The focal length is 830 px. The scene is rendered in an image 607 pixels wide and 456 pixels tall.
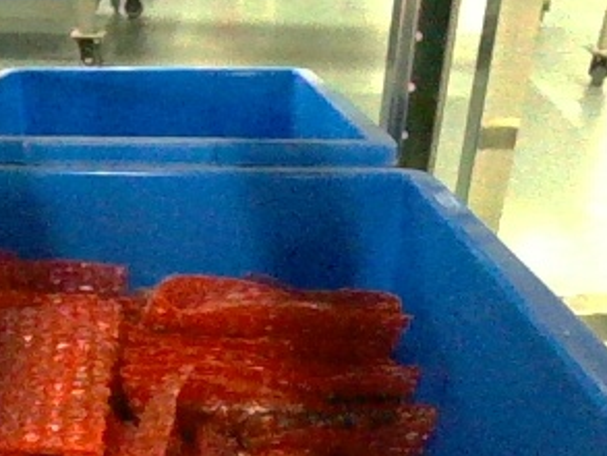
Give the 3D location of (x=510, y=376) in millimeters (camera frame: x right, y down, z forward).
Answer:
(76, 56, 316)

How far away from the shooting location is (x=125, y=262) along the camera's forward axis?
50.9cm

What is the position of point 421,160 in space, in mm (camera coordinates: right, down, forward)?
(110, -63, 829)

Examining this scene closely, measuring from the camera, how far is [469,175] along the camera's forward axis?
0.809 meters

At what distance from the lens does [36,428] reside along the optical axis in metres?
0.339

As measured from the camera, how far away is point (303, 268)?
1.722 ft

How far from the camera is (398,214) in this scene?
1.679 ft

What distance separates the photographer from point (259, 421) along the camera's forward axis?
396mm

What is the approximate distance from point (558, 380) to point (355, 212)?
0.832 ft

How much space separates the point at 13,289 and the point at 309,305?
0.166 meters

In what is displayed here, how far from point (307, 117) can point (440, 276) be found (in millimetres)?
459

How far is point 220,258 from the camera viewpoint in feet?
1.695

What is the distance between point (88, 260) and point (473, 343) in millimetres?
250

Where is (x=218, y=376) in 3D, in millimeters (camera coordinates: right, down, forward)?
(-41, 72, 397)

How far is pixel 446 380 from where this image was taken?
0.392 m

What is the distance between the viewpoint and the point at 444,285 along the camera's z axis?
1.351 feet
